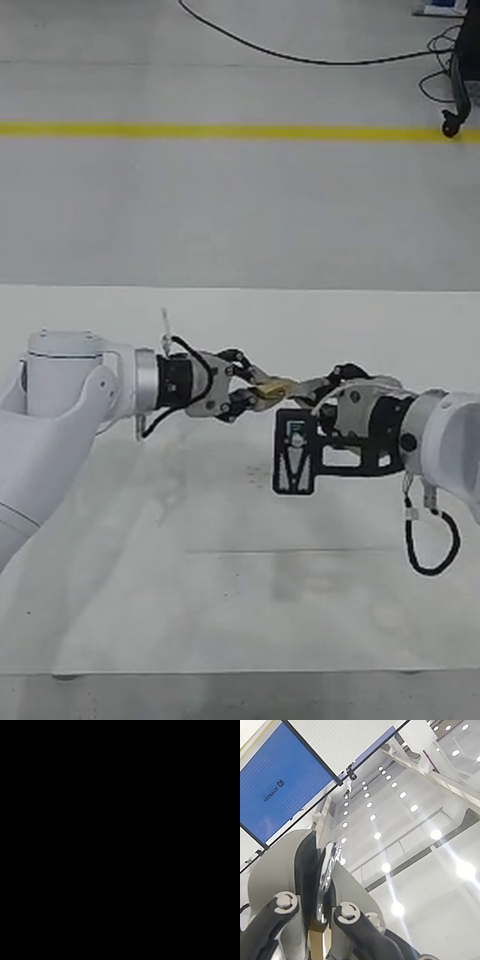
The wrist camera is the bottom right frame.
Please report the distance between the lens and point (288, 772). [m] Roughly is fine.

3.3

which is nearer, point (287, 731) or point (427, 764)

point (287, 731)

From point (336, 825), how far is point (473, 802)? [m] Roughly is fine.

6.2

